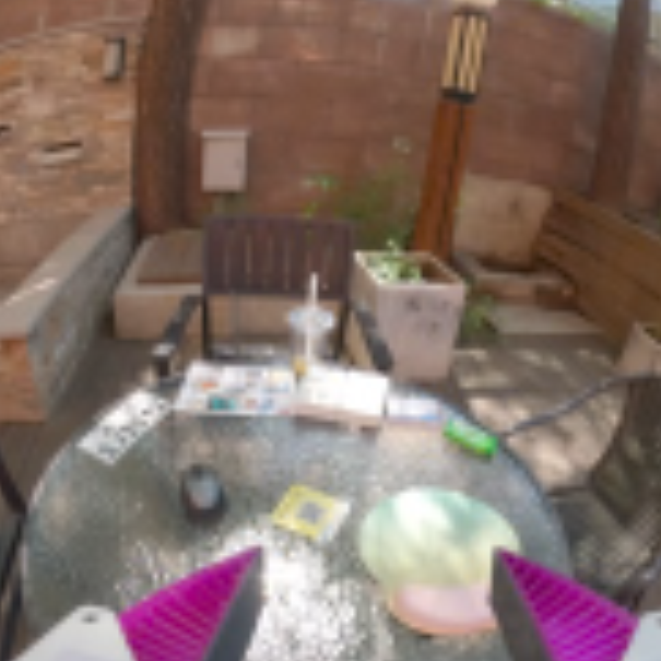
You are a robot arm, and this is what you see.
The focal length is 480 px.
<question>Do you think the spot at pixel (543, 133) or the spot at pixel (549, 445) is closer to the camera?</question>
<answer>That's the spot at pixel (549, 445).</answer>
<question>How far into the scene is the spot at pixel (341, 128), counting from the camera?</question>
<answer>The camera is 3.39 meters from the spot at pixel (341, 128).</answer>
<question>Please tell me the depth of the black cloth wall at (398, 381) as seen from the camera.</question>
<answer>I don't see a black cloth wall.</answer>
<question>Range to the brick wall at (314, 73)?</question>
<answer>The depth is 3.15 meters.</answer>
